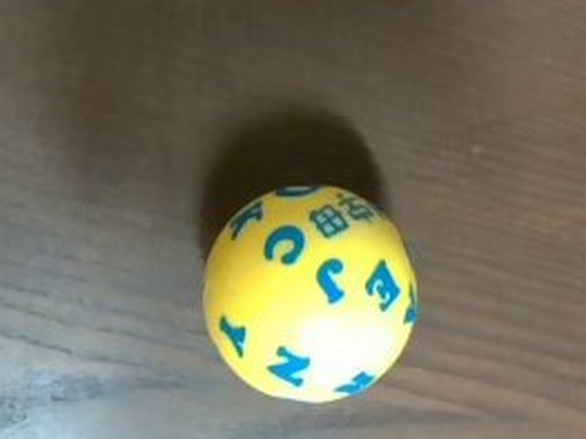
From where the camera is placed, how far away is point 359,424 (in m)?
0.27

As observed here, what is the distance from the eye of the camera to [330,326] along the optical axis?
19.5 cm

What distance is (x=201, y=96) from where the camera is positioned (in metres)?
0.25

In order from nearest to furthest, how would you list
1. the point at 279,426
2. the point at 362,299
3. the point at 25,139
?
the point at 362,299 → the point at 25,139 → the point at 279,426

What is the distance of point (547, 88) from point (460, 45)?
0.04m

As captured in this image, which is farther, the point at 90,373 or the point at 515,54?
the point at 515,54

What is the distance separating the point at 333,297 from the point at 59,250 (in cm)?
10.1

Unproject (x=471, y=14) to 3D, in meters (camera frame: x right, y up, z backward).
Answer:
(0.065, 0.075, -0.266)

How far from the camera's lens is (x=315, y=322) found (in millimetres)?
195

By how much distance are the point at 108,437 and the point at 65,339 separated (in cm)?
3.7

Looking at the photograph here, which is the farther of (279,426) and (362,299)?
(279,426)

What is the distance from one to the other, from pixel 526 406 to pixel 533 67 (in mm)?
129

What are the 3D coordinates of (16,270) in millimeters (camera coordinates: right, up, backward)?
(-92, -17, -239)

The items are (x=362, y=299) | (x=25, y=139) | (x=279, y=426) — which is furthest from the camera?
(x=279, y=426)

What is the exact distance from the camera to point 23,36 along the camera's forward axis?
23.5 centimetres

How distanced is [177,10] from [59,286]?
101 millimetres

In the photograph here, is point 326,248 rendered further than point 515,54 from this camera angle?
No

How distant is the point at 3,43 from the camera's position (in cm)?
23.4

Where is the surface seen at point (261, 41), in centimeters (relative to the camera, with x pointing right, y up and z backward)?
(-1.1, 6.1, -25.1)

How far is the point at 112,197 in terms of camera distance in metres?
0.24

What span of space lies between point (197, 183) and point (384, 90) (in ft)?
0.24

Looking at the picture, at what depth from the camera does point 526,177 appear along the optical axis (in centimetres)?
27.5

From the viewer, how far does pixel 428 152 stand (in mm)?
266
